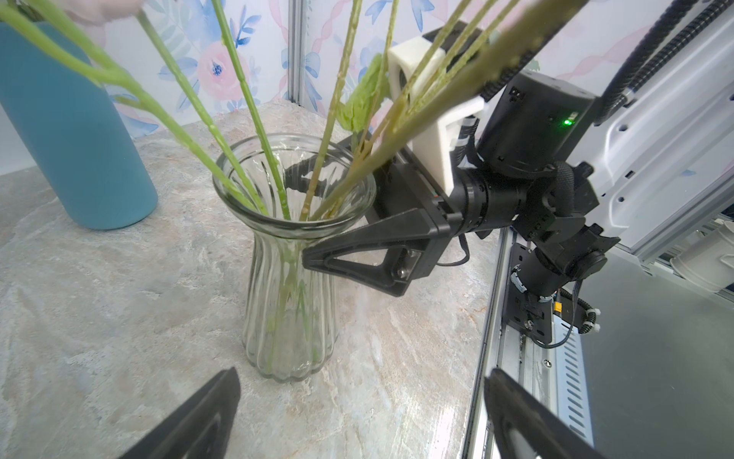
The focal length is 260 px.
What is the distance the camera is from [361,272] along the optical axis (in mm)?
175

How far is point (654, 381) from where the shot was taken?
0.37m

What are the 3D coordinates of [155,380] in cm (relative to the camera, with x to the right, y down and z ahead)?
(-20.2, 13.3, 25.2)

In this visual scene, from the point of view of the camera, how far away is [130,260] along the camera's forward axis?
0.33 m

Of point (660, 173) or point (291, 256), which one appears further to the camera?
point (660, 173)

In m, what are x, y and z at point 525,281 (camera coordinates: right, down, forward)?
(0.274, 0.072, 0.427)

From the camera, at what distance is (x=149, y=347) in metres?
0.27

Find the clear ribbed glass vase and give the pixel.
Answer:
[289, 278]

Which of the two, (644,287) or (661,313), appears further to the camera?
(644,287)

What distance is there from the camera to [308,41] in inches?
29.60

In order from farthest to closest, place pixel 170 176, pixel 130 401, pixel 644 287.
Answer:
1. pixel 644 287
2. pixel 170 176
3. pixel 130 401

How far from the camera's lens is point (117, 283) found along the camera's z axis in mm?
308

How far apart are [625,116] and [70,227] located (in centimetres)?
64.3

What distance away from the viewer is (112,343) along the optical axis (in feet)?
0.87

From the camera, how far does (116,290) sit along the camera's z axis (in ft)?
0.99

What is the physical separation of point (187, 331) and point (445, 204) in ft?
0.99

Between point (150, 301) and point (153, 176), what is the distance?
246mm

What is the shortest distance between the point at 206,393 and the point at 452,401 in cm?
30.0
